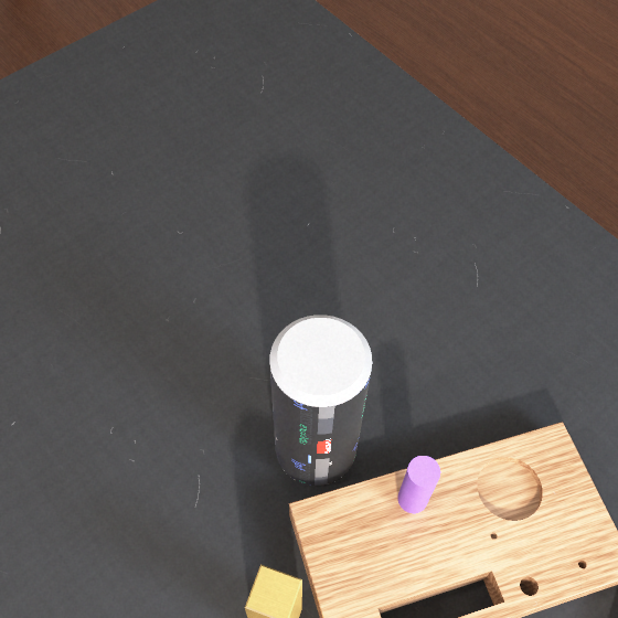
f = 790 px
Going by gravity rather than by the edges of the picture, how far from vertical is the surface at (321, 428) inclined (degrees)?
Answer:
0 deg.
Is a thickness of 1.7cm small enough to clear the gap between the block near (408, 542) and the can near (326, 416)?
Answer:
No.
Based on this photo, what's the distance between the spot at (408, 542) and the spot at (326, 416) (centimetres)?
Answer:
11.3cm.
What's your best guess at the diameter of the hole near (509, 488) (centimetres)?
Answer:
4.0cm.
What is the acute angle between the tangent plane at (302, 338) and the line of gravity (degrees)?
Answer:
90 deg.
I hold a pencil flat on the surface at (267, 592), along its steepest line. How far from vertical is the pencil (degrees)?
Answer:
90 deg.
